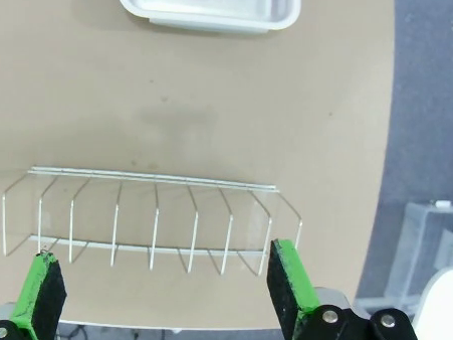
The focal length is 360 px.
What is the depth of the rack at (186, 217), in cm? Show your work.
Real size: about 11.5 cm
Edges: (147, 265), (154, 174)
Size in pixels = sqrt((154 - 147)^2 + (265 - 174)^2) = 91 px
Distance = focal length * real size / size in pixels = 360 * 11.5 / 91 = 45.5 cm
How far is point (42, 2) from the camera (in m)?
0.394
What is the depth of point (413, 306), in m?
1.500
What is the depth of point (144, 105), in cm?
41.7
